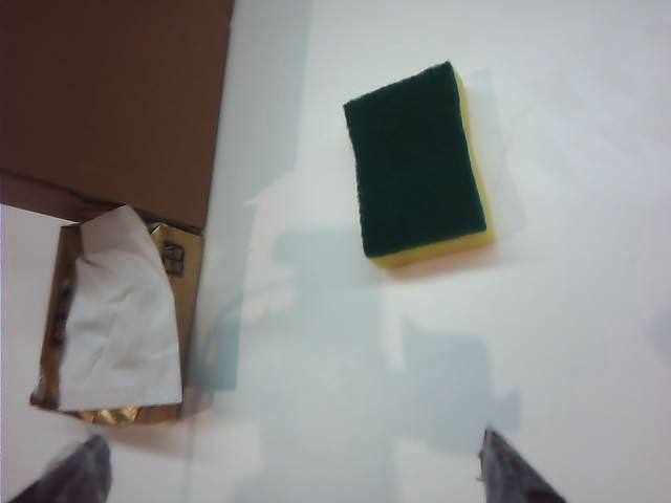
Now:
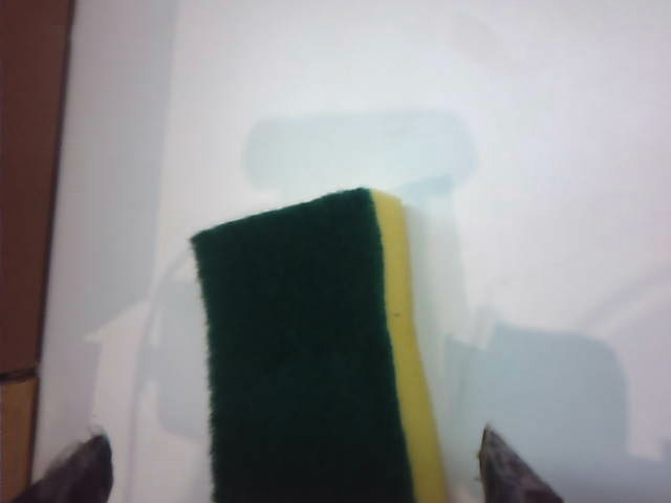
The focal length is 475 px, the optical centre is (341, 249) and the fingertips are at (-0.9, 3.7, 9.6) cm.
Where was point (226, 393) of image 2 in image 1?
[369, 183]
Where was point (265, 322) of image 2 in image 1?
[391, 142]
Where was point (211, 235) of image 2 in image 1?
[355, 101]
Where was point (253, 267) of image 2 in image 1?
[382, 114]
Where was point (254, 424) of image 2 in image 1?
[387, 197]
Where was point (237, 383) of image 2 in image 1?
[375, 177]
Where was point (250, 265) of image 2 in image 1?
[380, 114]
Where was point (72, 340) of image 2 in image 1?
[233, 208]
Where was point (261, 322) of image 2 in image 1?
[388, 142]
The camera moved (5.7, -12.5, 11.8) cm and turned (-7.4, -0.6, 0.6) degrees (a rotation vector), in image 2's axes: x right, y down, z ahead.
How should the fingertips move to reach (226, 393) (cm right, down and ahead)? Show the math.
Match in image 1: (369, 183)
Lens distortion: small
Corrected for the turn = (369, 183) rotated by (7.4, 0.6, -0.6) degrees = (374, 119)
Shift in y = 119 - 393 = -274 px
Pixels from centre = 119 - 249 = -130 px
Depth = (focal length × move down - pixels from centre × move ahead) / shift = (475 × (-12.5) - (-130) × 11.8) / (-274) = (-5937.5 - (-1534)) / (-274) = -4403.5 / (-274) = 16.1 cm
Right of the camera = (x - centre x) × depth / focal length = (226 - 341) × 16.1 / 475 = -3.9 cm
Down from the camera = (y - centre y) × depth / focal length = (393 - 249) × 16.1 / 475 = 4.9 cm
Offset = (right, down, depth) - fingertips = (-3.9, 4.9, 16.1) - (-0.9, 3.7, 9.6) = (-3.0, 1.2, 6.5) cm
Between the fingers? no
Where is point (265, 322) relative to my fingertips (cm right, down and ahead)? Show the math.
Match in image 1: (391, 142)
Lens distortion: small
Corrected for the turn = (391, 142) rotated by (7.4, 0.6, -0.6) degrees = (397, 74)
Shift in y = 74 - 322 = -248 px
Pixels from centre = 74 - 249 = -175 px
Depth = (focal length × move down - pixels from centre × move ahead) / shift = (475 × (-12.5) - (-175) × 11.8) / (-248) = (-5937.5 - (-2065)) / (-248) = -3872.5 / (-248) = 15.6 cm
Right of the camera = (x - centre x) × depth / focal length = (265 - 341) × 15.6 / 475 = -2.5 cm
Down from the camera = (y - centre y) × depth / focal length = (322 - 249) × 15.6 / 475 = 2.4 cm
Offset = (right, down, depth) - fingertips = (-2.5, 2.4, 15.6) - (-0.9, 3.7, 9.6) = (-1.6, -1.3, 6.0) cm
Between the fingers? no
